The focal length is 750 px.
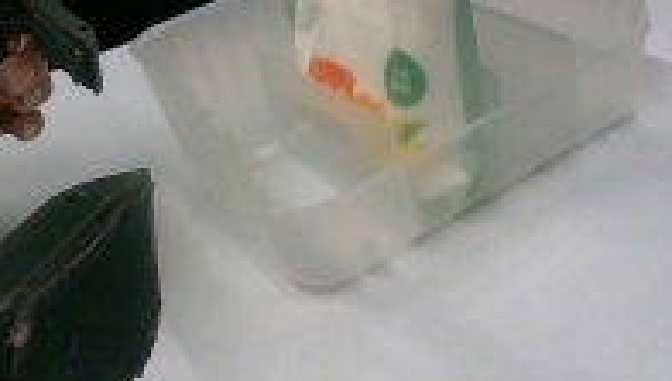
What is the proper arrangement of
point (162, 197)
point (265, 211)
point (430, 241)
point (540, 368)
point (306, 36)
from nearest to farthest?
point (540, 368)
point (265, 211)
point (430, 241)
point (306, 36)
point (162, 197)

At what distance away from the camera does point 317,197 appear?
15.20 inches

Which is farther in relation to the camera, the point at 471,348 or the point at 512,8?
the point at 512,8

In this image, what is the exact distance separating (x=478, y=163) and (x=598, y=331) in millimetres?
92

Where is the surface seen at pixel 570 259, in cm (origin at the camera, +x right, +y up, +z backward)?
(10.0, -2.9, -31.4)

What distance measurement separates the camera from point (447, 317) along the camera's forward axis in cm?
30.1

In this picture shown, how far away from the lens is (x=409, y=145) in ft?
1.08

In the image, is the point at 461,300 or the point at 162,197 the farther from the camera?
the point at 162,197

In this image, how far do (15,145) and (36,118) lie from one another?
0.17 meters

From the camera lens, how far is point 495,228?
0.34 m

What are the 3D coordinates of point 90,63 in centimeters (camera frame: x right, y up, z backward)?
(-9.1, 4.7, -28.0)

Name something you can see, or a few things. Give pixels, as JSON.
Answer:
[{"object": "clear plastic bin", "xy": [564, 29]}]

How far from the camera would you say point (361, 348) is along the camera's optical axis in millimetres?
297

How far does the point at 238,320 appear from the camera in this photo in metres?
0.32

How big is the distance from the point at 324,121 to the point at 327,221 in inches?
3.61

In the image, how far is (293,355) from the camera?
0.30 metres

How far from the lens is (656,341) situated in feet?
0.89

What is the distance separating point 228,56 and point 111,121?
14.5cm
